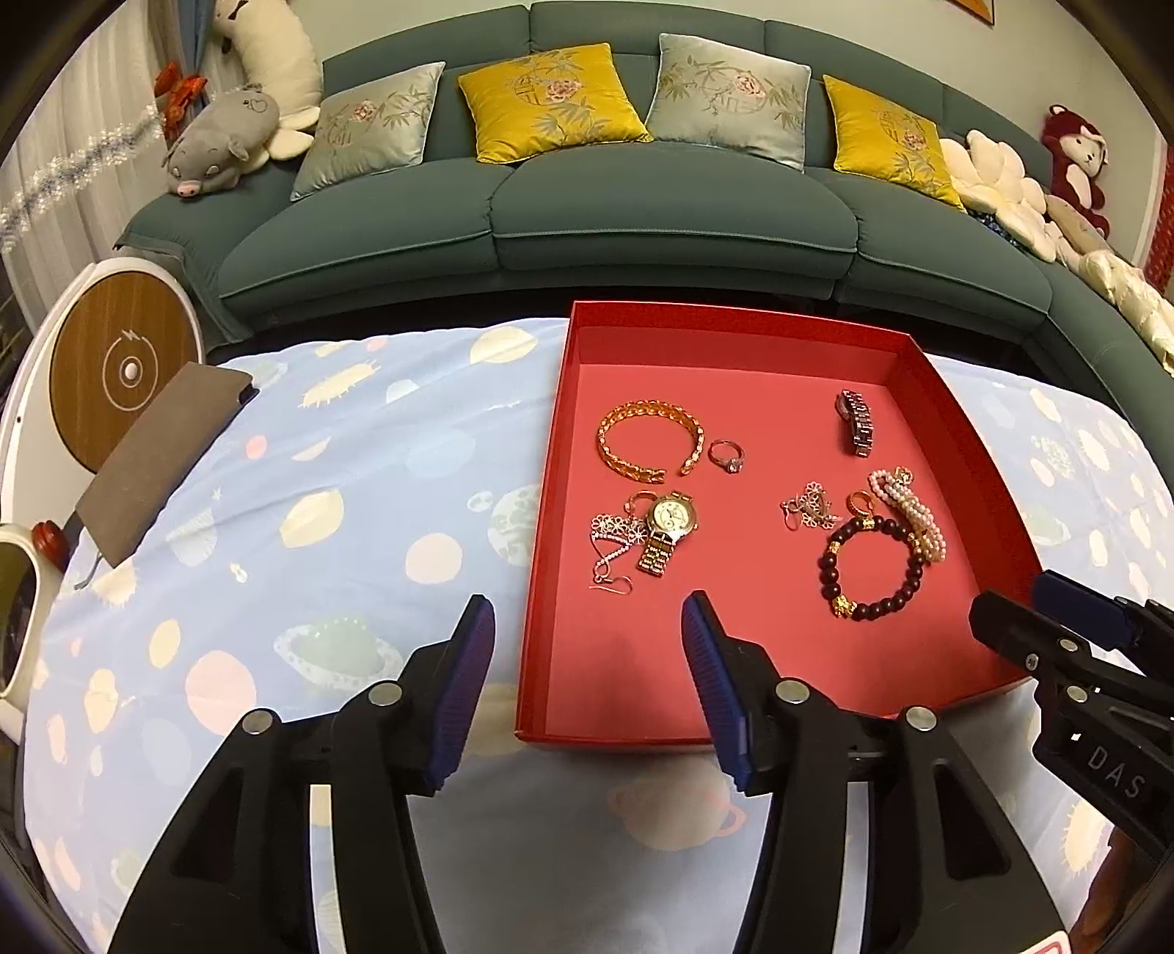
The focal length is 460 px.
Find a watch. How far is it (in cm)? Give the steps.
Pixel: (670, 518)
Edge pixels: (637, 567), (688, 496)
Span in the image = √((688 − 637)² + (567 − 496)²) = 87 px
Real span ≈ 4.1 cm
Depth = focal length × real span ÷ span in the image = 460 × 4.1 ÷ 87 = 21.7 cm
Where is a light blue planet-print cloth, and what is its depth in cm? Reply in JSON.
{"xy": [332, 534], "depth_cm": 22.3}
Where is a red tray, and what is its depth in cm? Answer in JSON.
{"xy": [605, 674], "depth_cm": 17.7}
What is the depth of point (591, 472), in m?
0.242
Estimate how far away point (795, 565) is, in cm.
20.4
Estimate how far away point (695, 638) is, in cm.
10.3
